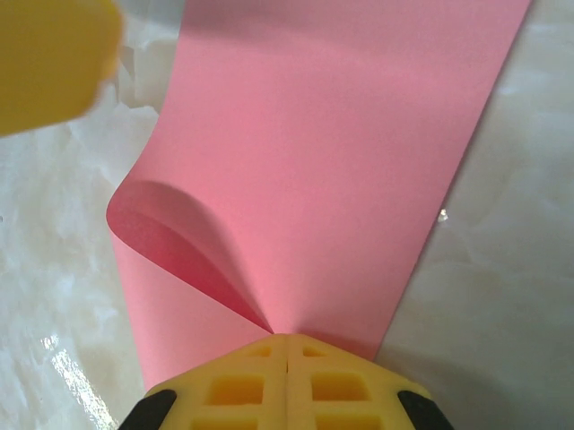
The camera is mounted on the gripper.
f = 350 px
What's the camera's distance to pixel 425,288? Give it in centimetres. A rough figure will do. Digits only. 8
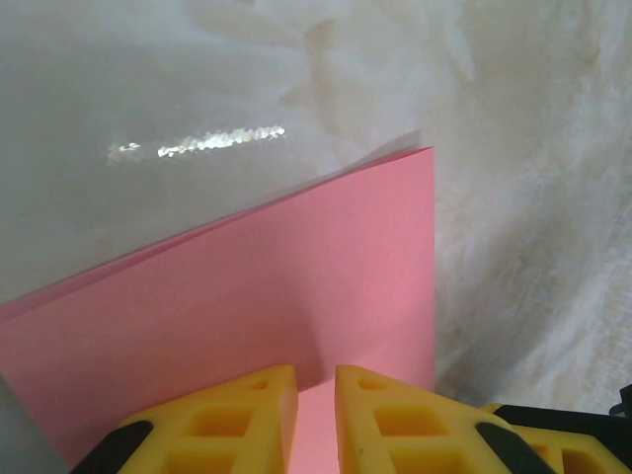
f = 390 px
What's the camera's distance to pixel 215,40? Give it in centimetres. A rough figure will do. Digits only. 6
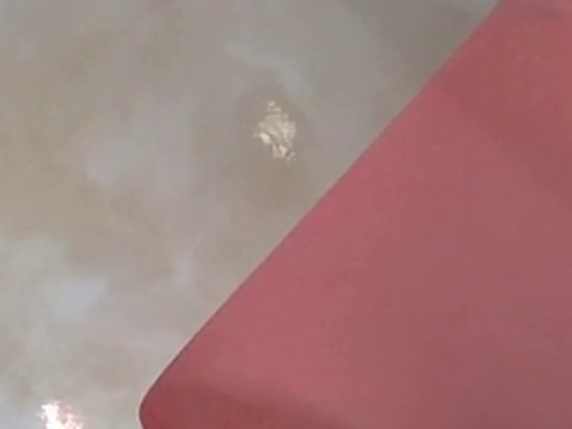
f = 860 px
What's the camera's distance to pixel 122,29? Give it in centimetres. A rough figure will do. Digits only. 16
